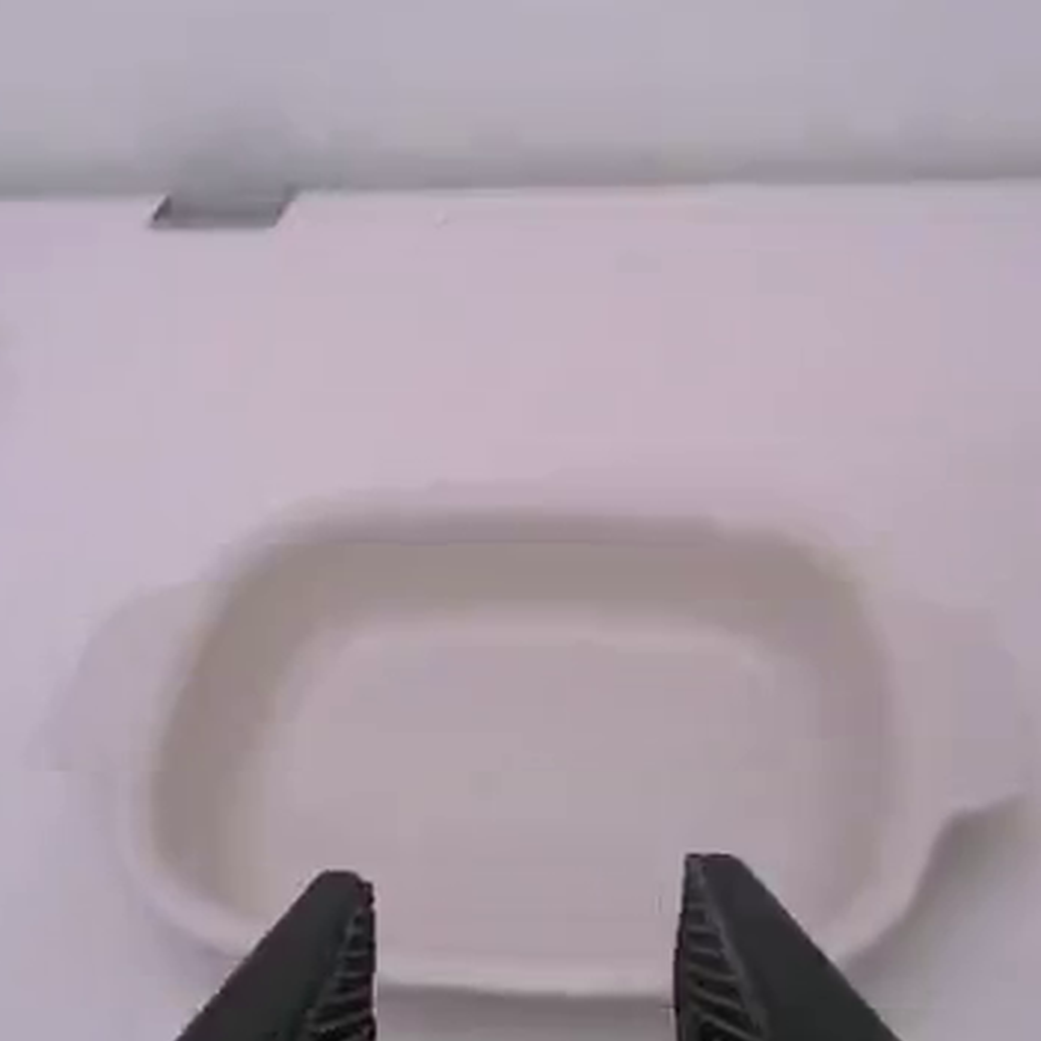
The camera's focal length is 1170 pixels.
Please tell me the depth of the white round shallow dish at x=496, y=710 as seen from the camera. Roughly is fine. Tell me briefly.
Around 33 cm.
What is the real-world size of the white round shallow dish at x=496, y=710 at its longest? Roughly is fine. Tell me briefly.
Roughly 22 cm.
